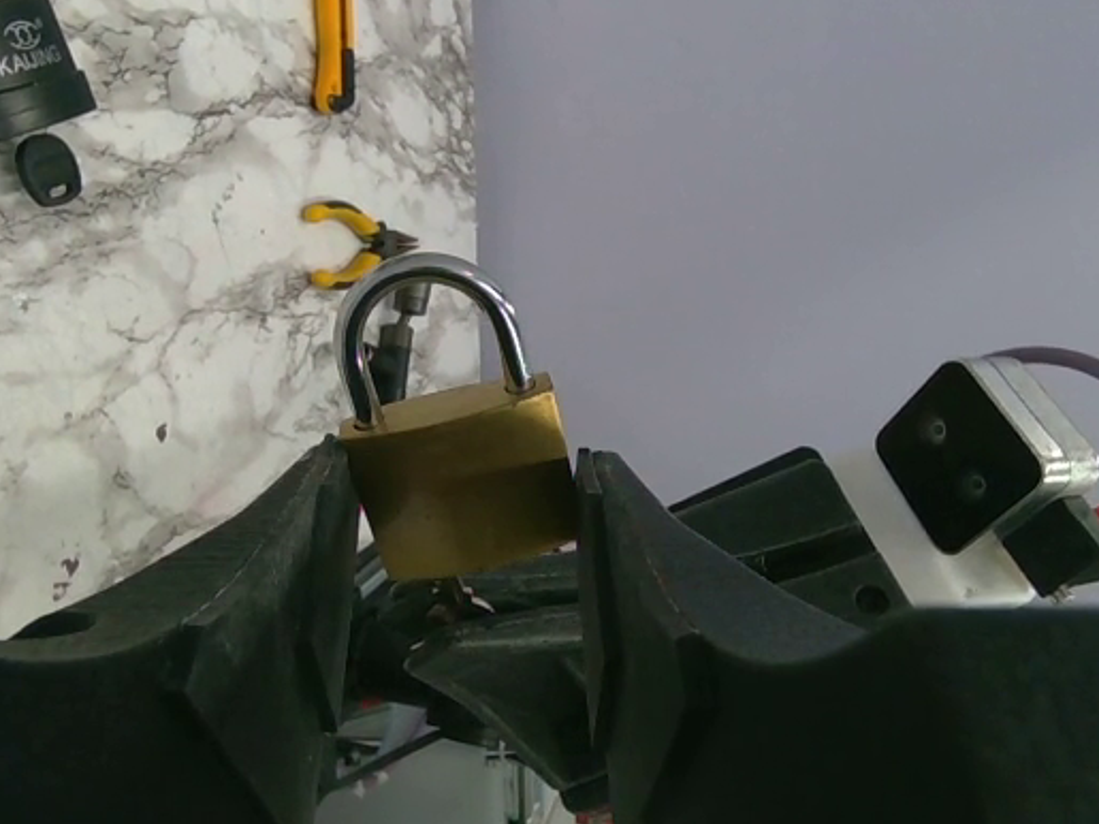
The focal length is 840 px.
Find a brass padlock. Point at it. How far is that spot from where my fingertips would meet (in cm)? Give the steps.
Where the fingertips would meet: at (468, 466), depth ≈ 14.9 cm
Brass padlock: at (464, 479), depth ≈ 14.3 cm
Ahead = object depth - fingertip depth = 14.3 - 14.9 = -0.6 cm
Right of the fingertips ≈ 0.0 cm
Down from the fingertips ≈ 0.1 cm
Straight-line distance = sqrt(ahead^2 + right^2 + down^2) = sqrt((-0.6)^2 + 0.0^2 + 0.1^2) = 0.6 cm
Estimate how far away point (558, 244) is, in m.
0.840
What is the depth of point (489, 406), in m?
0.139
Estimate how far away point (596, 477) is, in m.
0.129
